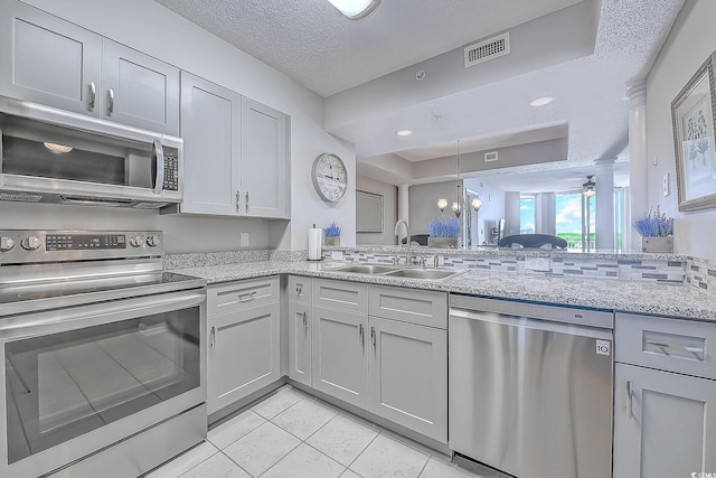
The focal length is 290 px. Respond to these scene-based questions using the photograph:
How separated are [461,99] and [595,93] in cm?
99

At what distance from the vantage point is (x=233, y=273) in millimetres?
1896

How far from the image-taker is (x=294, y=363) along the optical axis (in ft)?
7.08

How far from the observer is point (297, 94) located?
2748 mm

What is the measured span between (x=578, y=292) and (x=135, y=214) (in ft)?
8.28

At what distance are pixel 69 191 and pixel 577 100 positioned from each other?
3.40 meters

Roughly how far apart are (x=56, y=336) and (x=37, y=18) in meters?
1.45

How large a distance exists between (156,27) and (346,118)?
156cm

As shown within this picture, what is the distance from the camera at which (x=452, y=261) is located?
2.14 meters

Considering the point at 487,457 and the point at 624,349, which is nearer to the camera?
the point at 624,349

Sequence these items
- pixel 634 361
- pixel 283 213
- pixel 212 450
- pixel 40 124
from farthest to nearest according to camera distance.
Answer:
1. pixel 283 213
2. pixel 212 450
3. pixel 40 124
4. pixel 634 361

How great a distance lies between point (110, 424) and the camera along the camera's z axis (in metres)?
1.30

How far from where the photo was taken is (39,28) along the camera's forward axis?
1.34 m

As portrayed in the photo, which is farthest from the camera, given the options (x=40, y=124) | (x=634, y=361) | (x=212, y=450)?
(x=212, y=450)

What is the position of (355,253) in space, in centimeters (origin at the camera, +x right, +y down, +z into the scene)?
(-3, 13, 261)

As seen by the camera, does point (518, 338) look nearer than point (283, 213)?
Yes

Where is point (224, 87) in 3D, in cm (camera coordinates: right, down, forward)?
(-100, -112, 214)

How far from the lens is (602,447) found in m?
1.13

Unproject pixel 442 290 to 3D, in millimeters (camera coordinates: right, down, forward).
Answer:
(441, 268, 1499)

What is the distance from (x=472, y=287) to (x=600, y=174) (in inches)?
161

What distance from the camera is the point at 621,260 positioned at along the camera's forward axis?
1.58 metres

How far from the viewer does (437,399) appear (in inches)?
59.9

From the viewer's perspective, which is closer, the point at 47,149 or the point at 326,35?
the point at 47,149
